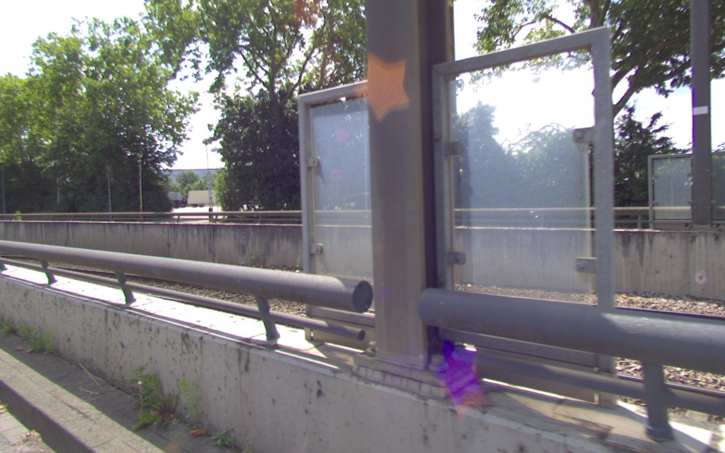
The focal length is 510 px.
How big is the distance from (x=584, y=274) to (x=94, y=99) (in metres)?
49.1

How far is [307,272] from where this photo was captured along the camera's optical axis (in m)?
14.0

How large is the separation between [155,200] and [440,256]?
37.8 m

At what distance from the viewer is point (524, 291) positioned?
9898mm

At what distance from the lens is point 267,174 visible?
101 feet

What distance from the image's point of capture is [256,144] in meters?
30.0

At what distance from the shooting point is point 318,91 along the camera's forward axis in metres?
2.48

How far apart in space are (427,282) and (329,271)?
317cm

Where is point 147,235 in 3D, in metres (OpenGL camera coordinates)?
(-8.49, -0.34, -20.14)

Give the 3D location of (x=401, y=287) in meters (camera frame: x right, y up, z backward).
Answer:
(0.85, -1.28, -11.12)

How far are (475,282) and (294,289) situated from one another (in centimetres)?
411

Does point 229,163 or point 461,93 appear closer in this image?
point 461,93

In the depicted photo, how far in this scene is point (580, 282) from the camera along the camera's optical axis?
9737 mm

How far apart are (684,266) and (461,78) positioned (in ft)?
27.5

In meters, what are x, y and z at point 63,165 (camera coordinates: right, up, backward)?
(-30.40, 6.01, -51.73)

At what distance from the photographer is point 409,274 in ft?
40.1

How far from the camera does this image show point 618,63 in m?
1.64

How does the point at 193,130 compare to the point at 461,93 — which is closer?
the point at 461,93

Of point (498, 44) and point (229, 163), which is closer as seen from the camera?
point (498, 44)

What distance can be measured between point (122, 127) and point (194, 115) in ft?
23.6

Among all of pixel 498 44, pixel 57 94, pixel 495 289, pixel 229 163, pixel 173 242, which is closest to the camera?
pixel 498 44

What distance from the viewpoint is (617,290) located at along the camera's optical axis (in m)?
9.33

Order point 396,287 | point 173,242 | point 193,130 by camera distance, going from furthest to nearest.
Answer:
point 193,130 → point 173,242 → point 396,287
